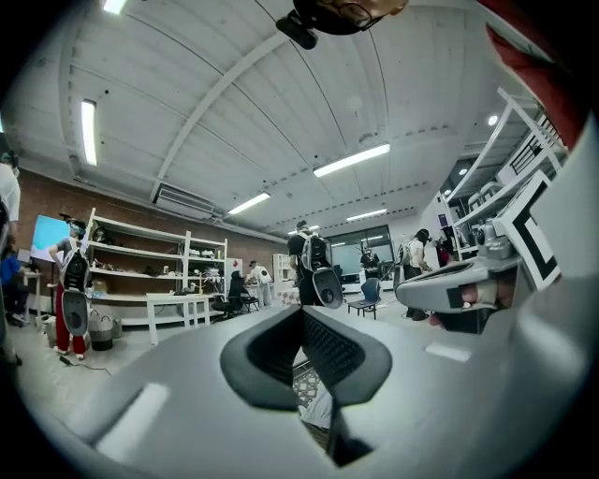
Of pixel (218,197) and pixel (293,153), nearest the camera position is pixel (293,153).
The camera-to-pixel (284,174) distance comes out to 2.7 metres.
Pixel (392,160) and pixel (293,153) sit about 2.0 metres from each other.
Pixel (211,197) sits 3.1 metres from the camera.
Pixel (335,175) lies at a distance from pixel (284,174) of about 1.1 metres.
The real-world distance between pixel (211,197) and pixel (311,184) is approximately 2.4 metres.
